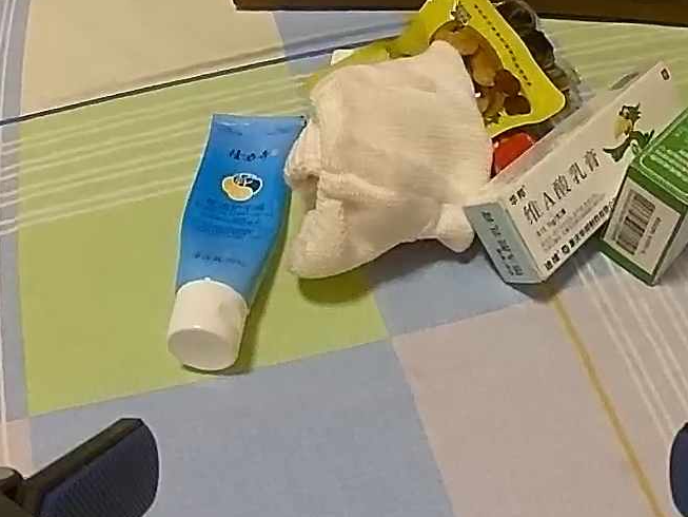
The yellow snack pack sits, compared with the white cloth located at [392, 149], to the right in the photo.
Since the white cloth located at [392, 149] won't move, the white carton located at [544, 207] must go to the left in the image to meet it.
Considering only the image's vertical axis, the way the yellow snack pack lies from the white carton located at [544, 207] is up.
